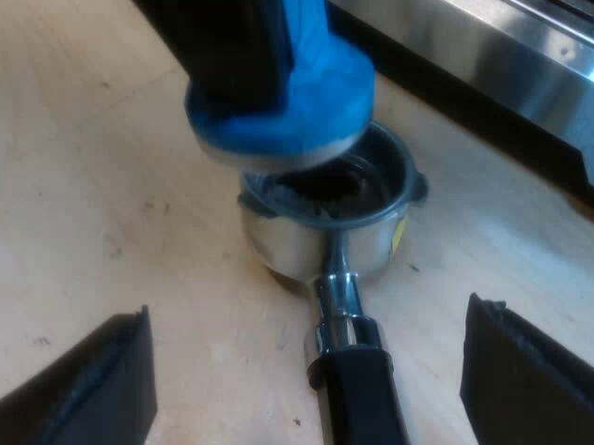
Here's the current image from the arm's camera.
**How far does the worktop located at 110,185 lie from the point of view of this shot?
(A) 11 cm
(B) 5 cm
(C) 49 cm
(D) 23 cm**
D

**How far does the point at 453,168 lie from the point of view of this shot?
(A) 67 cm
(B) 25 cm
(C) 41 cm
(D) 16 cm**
B

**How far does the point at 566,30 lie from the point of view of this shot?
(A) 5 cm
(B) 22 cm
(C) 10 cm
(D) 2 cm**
B

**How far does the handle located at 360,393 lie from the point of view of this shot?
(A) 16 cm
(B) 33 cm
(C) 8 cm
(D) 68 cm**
A

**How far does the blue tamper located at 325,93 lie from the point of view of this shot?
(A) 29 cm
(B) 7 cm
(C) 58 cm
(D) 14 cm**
D

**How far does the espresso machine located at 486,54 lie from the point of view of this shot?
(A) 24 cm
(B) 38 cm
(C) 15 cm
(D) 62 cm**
A

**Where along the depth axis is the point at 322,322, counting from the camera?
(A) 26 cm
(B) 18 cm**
B

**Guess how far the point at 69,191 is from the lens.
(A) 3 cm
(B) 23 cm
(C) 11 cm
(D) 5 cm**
B

